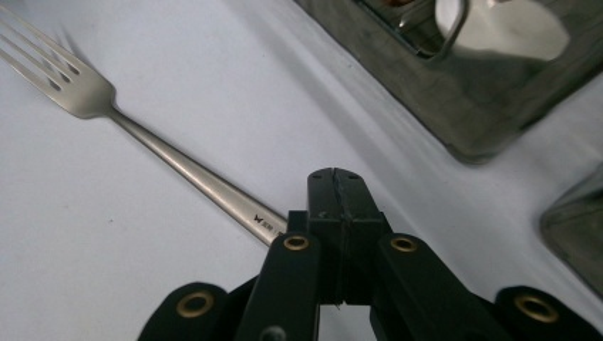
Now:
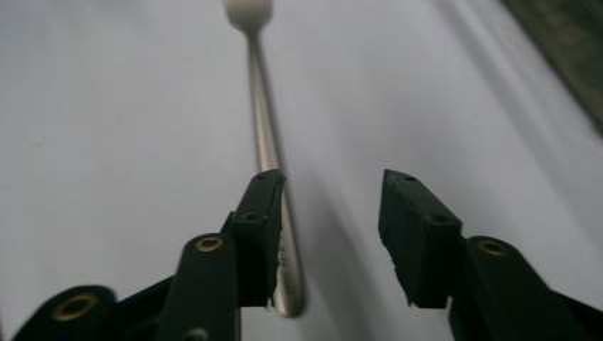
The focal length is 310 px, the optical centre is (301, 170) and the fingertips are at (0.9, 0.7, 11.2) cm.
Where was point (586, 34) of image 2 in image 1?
[420, 64]
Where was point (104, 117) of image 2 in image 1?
out of view
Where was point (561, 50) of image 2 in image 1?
[401, 80]
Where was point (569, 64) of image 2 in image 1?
[411, 93]
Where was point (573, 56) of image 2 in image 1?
[413, 84]
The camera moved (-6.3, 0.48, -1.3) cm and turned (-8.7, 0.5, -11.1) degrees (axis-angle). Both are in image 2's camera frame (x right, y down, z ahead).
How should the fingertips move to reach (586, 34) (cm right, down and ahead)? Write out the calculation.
Same point in image 1: (420, 64)
Lens distortion: small
Without the rotation = (420, 64) rotated by (8.7, -0.5, 11.1) degrees = (448, 36)
Shift in x = 448 - 586 = -138 px
Pixels from centre = 448 - 301 = 147 px
Depth = (focal length * move right - pixels from centre * move ahead) / shift = (310 * (-6.3) - 147 * (-1.3)) / (-138) = (-1953 - (-191.1)) / (-138) = -1761.9 / (-138) = 12.8 cm
Right of the camera = (x - centre x) * depth / focal length = (586 - 301) * 12.8 / 310 = 11.8 cm
Down from the camera = (y - centre y) * depth / focal length = (34 - 170) * 12.8 / 310 = -5.6 cm
From the fingertips = (right, down, depth) - fingertips = (11.8, -5.6, 12.8) - (0.9, 0.7, 11.2) = (10.9, -6.3, 1.6) cm
Between the fingers? no
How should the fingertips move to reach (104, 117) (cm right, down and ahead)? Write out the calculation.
Same point in image 1: out of view, so can't triangulate
Depth by eye ≈ 14.2 cm
Right of the camera = (x - centre x) * depth / focal length = (104 - 301) * 14.2 / 310 = -9.0 cm
Down from the camera = (y - centre y) * depth / focal length = (117 - 170) * 14.2 / 310 = -2.4 cm
From the fingertips = (right, down, depth) - fingertips = (-9.0, -2.4, 14.2) - (0.9, 0.7, 11.2) = (-9.9, -3.1, 3.0) cm
Between the fingers? no
